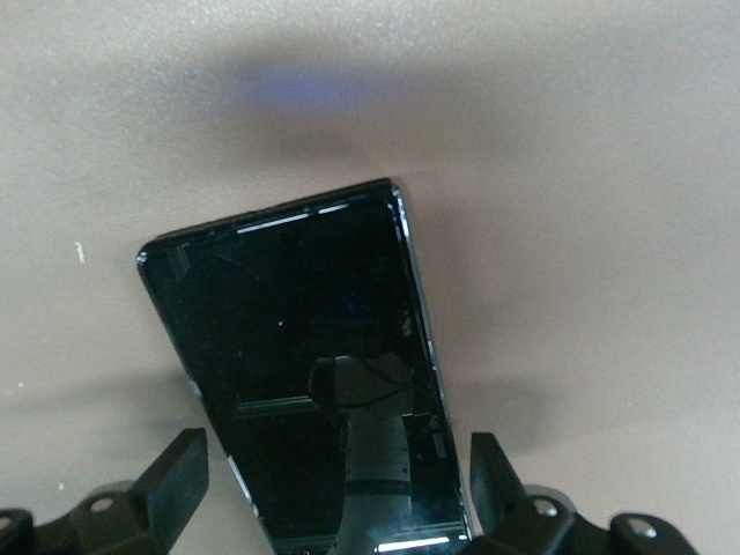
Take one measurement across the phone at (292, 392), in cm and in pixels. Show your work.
True span ~ 7.1 cm
Opposite edges: (205, 411), (436, 362)
Apparent span = sqrt((436 - 205)**2 + (411 - 362)**2) = 236 px
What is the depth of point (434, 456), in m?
0.143
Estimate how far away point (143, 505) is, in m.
0.113
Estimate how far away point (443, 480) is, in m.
0.147
